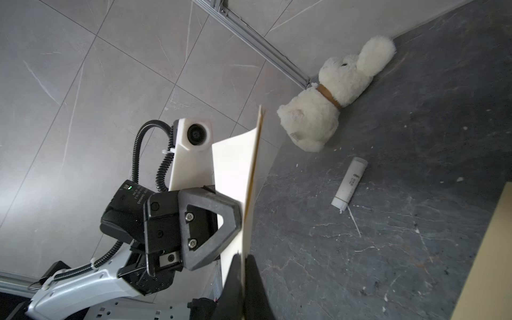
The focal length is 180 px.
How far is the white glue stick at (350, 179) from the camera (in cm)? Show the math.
Real size ≈ 9.8 cm
Edge pixels: (337, 207), (362, 158)
Apparent size = √((362 − 337)² + (207 − 158)²) = 55 px
Depth = focal length × real size ÷ apparent size = 180 × 9.8 ÷ 55 = 32.1 cm
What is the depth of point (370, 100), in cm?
39.7
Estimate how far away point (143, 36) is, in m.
0.597
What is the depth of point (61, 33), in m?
0.537
